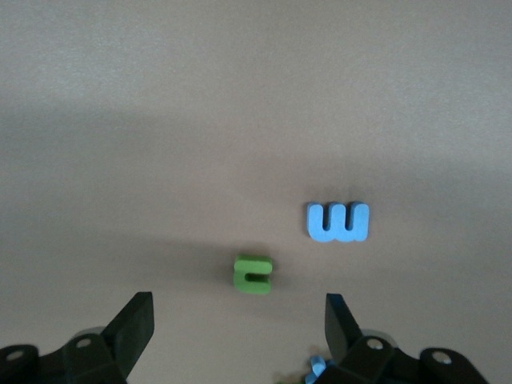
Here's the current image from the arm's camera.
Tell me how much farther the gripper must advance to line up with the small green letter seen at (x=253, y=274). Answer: 40 millimetres
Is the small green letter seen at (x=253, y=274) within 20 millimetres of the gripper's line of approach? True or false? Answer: true
